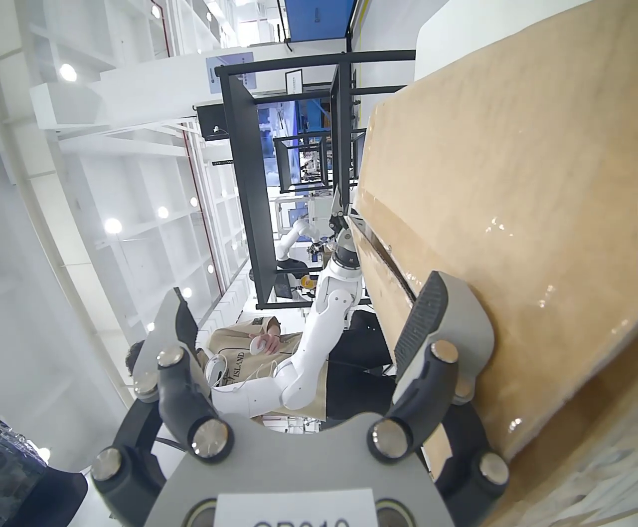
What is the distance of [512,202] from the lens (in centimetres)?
7.2

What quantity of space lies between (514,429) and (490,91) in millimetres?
112

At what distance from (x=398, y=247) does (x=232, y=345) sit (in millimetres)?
1064

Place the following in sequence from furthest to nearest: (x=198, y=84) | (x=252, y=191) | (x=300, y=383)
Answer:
(x=198, y=84) > (x=252, y=191) > (x=300, y=383)

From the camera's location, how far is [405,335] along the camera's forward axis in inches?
3.63

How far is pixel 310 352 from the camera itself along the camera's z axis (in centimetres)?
54.6

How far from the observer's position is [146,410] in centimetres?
7.3

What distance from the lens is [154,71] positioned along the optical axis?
9.703 feet

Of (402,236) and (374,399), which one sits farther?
(374,399)

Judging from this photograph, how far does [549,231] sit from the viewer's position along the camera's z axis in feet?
0.200

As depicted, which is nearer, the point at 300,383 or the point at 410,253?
the point at 410,253

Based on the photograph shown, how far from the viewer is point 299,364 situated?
562 millimetres

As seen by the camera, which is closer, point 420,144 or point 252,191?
point 420,144

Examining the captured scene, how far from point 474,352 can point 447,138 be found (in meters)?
0.093

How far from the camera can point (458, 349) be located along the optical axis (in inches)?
2.96

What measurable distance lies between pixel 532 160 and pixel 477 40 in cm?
40.0

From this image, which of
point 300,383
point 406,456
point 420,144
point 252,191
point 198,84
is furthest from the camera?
point 198,84

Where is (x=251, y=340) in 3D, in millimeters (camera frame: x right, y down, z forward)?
(-244, 314, 1038)

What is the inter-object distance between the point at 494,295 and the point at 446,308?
1.7cm

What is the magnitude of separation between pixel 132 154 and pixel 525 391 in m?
4.987

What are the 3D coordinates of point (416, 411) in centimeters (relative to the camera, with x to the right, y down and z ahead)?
(2.8, 3.8, 6.2)

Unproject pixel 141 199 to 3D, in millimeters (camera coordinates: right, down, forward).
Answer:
(-2732, -1107, 3880)

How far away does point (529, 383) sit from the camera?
6.5 centimetres
